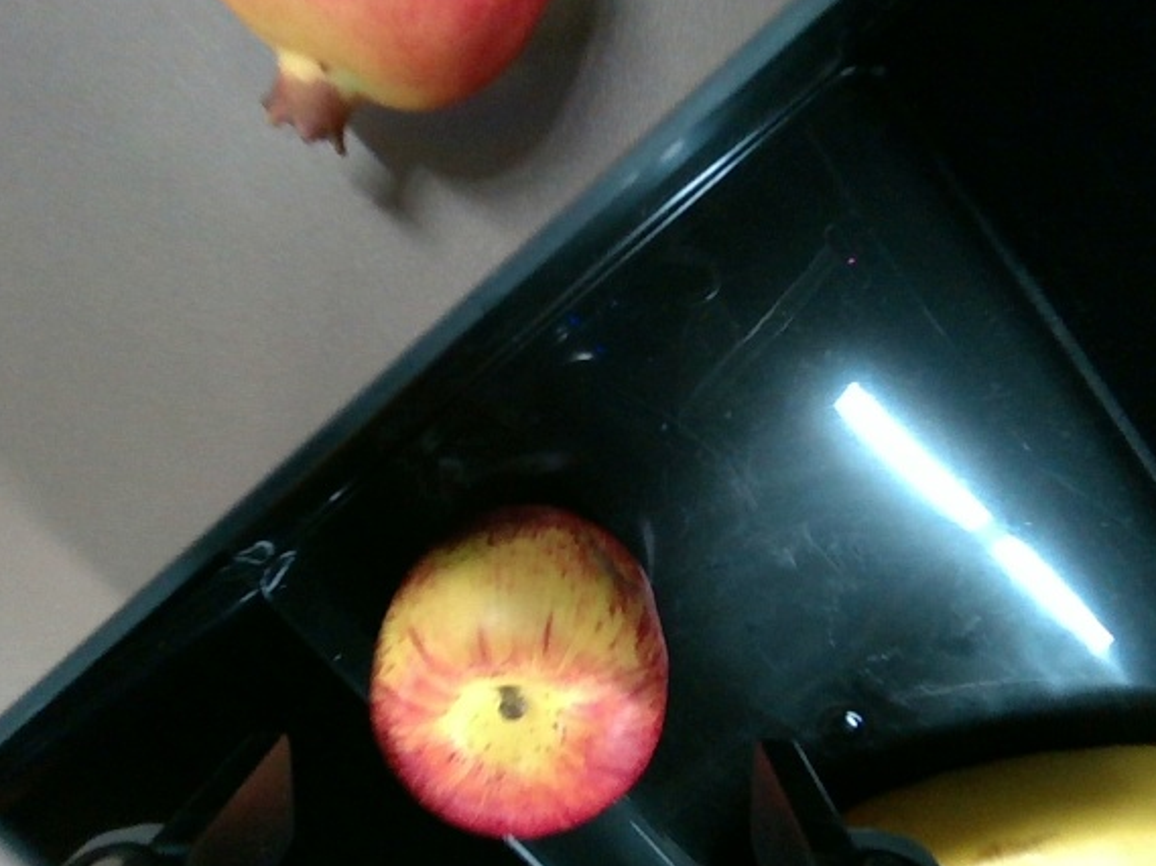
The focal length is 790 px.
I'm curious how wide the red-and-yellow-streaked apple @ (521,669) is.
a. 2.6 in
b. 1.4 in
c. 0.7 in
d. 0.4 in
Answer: a
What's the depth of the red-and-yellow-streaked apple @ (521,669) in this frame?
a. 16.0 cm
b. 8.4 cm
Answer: a
